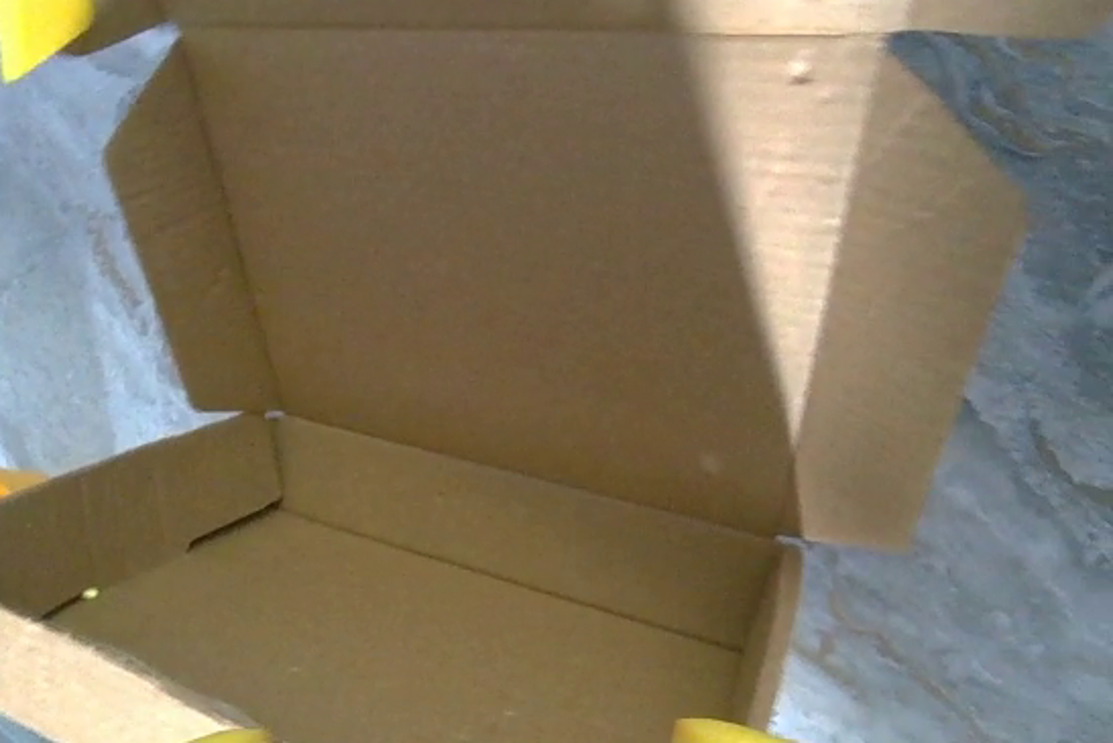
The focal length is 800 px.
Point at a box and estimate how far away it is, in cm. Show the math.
Location: (580, 288)
Edges: (122, 202), (929, 477)
Size in the image = sqrt((929 - 122)^2 + (477 - 202)^2) = 853 px
Physical size ≈ 23.6 cm
Distance from the camera = focal length * physical size / size in the image = 800 * 23.6 / 853 = 22.1 cm
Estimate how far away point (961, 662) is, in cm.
23.1
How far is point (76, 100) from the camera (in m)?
0.409
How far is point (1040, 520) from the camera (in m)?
0.229
